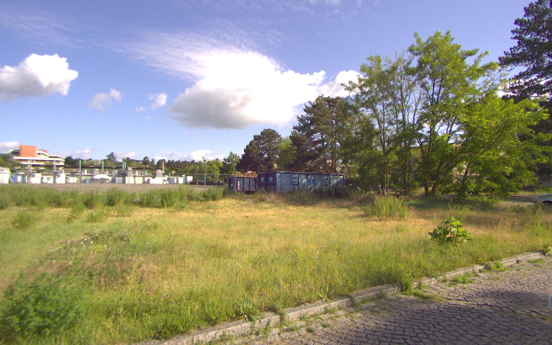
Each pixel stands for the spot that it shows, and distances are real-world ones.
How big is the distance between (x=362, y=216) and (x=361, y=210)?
1.20 m

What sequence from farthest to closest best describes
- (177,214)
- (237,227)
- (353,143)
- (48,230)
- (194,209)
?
(353,143), (194,209), (177,214), (237,227), (48,230)

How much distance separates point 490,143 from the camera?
56.4 ft

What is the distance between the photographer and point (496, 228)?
26.2ft

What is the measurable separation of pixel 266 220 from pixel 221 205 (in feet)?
15.5

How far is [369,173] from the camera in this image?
2356 centimetres

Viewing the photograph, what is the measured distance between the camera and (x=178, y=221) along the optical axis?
30.4 feet

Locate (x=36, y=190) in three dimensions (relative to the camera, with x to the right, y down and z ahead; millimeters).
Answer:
(-10719, 777, 13315)

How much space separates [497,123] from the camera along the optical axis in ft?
46.7

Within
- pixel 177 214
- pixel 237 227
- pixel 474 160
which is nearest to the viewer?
pixel 237 227

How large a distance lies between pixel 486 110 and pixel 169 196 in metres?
16.8

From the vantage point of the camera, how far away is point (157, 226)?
26.3 ft

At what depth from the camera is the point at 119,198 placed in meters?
13.9

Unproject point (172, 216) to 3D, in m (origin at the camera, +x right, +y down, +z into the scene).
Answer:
(-3.77, 1.54, 10.88)

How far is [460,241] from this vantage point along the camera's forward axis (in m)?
6.32

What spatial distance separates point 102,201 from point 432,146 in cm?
1641

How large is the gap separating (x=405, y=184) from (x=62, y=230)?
59.4 feet

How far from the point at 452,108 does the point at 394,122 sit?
4.98m

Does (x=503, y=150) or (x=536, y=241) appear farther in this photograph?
(x=503, y=150)

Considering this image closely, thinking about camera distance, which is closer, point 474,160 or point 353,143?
point 474,160

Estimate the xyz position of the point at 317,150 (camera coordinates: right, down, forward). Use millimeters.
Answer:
(7831, -3923, 56406)

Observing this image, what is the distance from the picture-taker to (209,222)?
948 centimetres

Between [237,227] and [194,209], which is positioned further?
[194,209]
